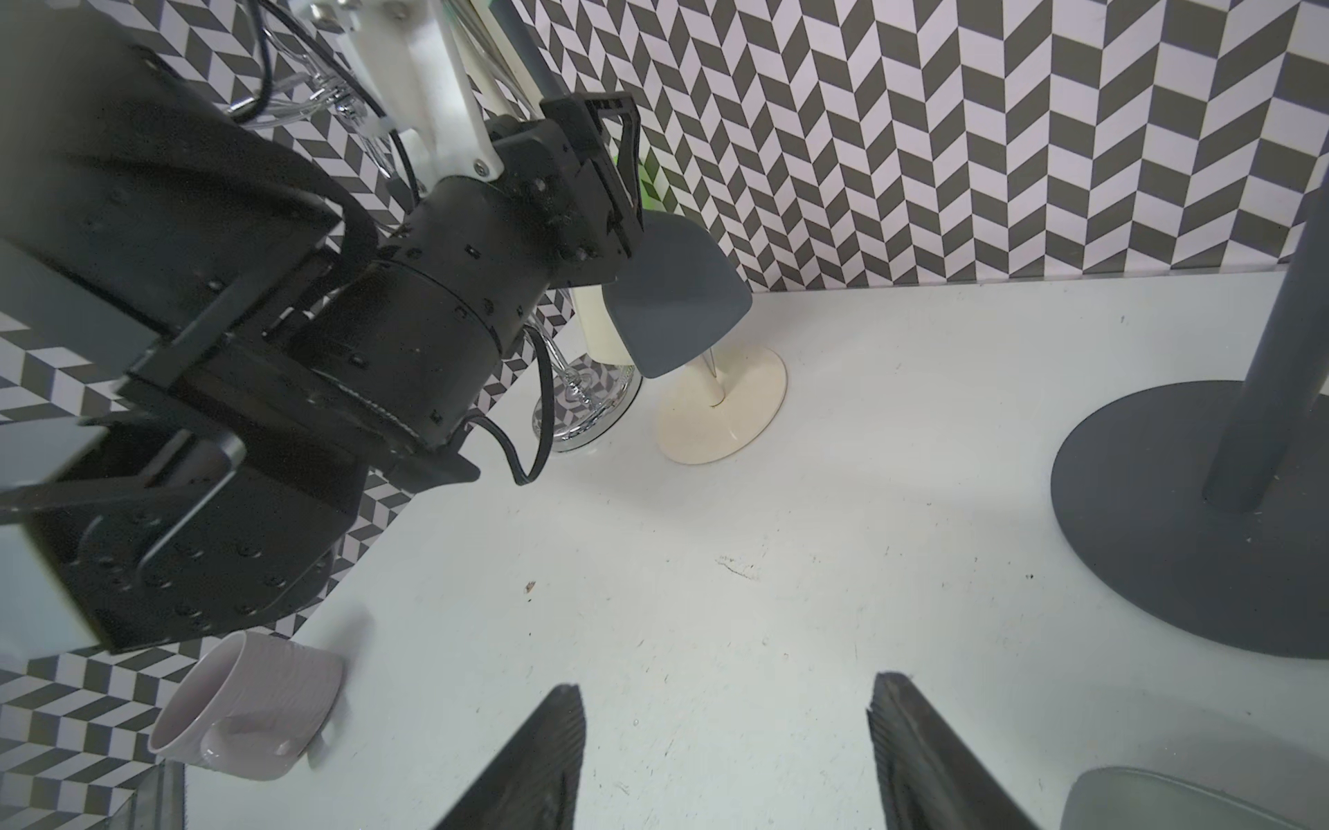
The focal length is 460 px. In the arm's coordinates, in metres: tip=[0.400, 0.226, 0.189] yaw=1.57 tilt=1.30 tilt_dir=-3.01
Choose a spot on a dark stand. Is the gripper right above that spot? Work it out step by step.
Dark stand: at (1186, 517)
Spot straight below the gripper: below the picture
Offset right in the picture: about 0.182 m
Offset up in the picture: about 0.104 m
Picture right, in the arm's axes = (cos(yaw), sin(yaw)) = (cos(1.57), sin(1.57)) = (0.001, 1.000)
Picture up, in the arm's axes = (-sin(yaw), cos(yaw)) = (-1.000, 0.001)
Move = offset right * picture right + offset up * picture up = 0.182 * (0.001, 1.000) + 0.104 * (-1.000, 0.001) = (-0.104, 0.182) m
New position = tip + move = (0.400, 0.226) + (-0.104, 0.182) = (0.296, 0.408) m
Length of the move = sqrt((-0.104)^2 + 0.182^2) = 0.210 m
Lined up (within 0.02 m)? 0.210 >= 0.02, so no
